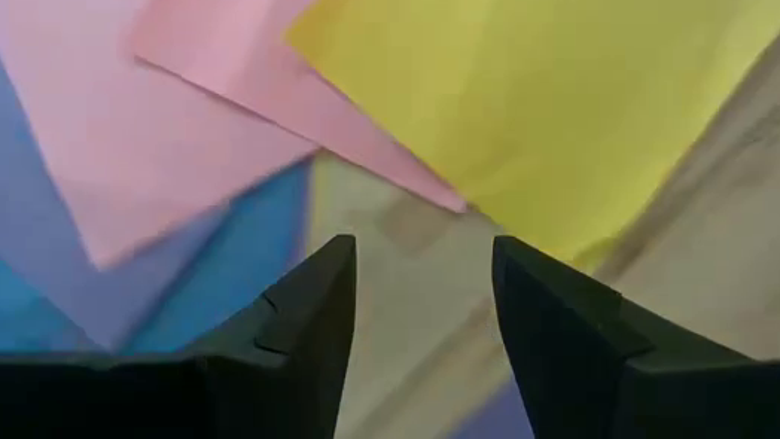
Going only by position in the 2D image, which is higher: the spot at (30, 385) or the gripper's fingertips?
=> The gripper's fingertips
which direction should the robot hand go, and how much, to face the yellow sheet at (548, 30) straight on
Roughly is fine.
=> Right: 100 mm, up: 37 mm
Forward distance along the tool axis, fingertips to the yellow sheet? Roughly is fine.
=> 227 mm
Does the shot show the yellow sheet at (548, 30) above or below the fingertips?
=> Above
